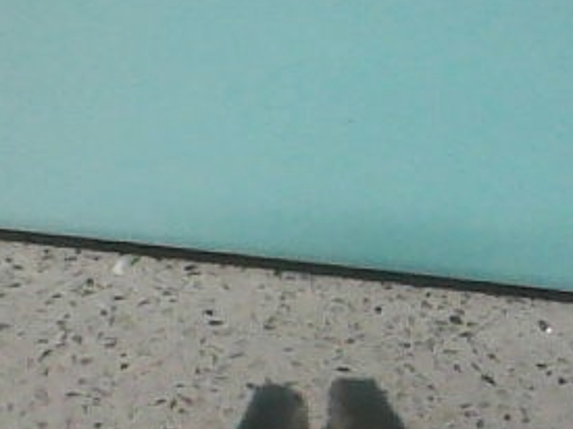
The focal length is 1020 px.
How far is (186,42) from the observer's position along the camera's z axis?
18.0 cm

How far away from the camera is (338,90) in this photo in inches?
7.23

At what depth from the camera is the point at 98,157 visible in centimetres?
19.9

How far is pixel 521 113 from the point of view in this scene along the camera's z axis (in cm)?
18.3

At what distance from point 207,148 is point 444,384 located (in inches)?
2.51

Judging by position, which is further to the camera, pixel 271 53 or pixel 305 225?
pixel 305 225

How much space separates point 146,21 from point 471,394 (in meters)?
0.091

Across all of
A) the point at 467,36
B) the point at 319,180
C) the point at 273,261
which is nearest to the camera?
the point at 467,36

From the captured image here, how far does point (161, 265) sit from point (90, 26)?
58 millimetres

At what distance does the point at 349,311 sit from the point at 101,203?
2.16 inches

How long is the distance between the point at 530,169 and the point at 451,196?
0.053 ft

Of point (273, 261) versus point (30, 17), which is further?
point (273, 261)

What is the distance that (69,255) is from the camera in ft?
0.712

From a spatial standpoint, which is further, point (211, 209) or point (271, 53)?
point (211, 209)

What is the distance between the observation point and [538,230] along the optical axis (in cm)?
20.1

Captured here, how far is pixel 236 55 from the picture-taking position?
0.593ft

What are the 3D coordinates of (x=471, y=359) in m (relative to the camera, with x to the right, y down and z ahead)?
(0.037, 0.029, 0.201)

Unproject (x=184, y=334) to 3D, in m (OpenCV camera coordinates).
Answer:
(-0.020, 0.023, 0.201)

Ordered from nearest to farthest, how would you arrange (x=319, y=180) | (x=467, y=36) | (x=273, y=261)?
(x=467, y=36)
(x=319, y=180)
(x=273, y=261)

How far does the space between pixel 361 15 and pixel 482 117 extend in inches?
1.18

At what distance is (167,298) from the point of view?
8.23 inches

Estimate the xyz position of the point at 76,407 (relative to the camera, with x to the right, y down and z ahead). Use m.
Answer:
(-0.038, 0.034, 0.185)

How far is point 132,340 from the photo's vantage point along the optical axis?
0.199m
